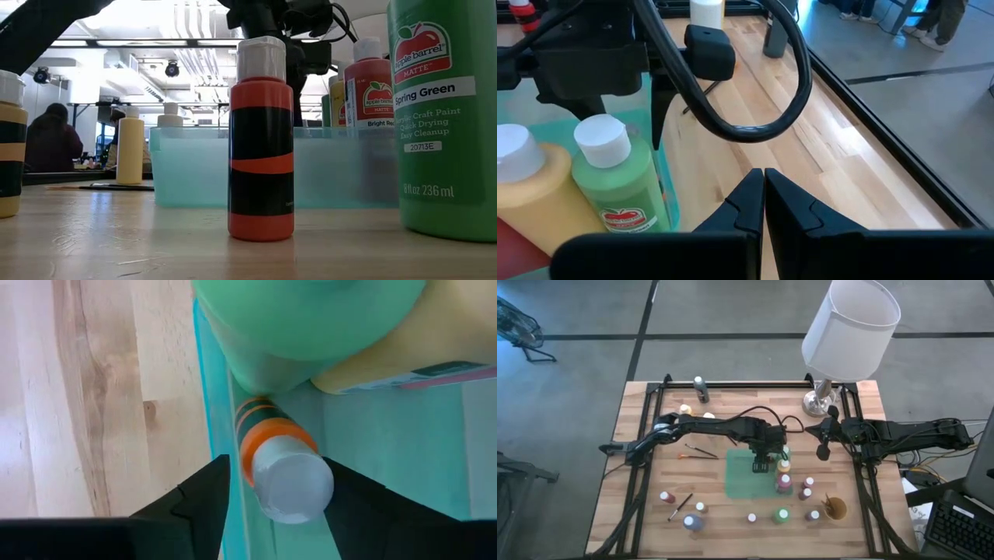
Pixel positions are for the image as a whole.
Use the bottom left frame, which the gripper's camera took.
- range to the small orange bottle @ (x=283, y=467) from gripper tips: 3.5 centimetres
